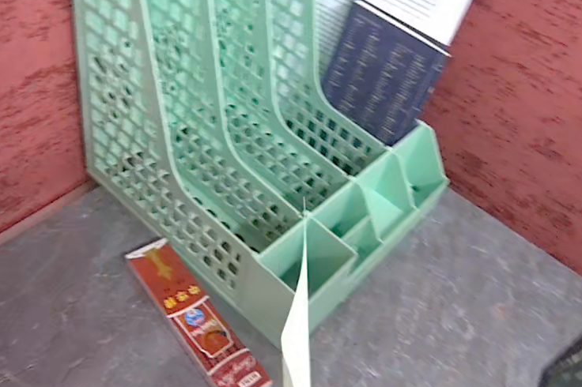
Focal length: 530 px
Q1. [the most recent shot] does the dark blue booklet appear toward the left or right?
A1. Right.

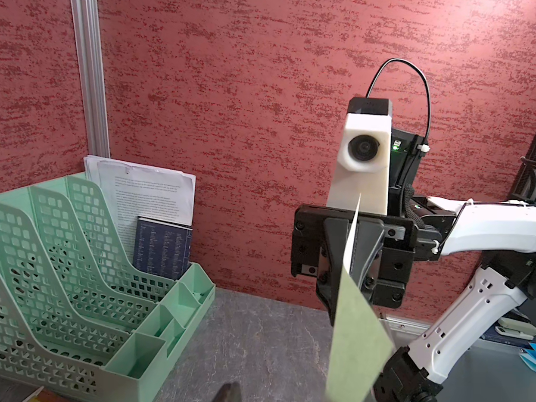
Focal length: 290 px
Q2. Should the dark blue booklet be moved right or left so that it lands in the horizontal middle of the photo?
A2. Right.

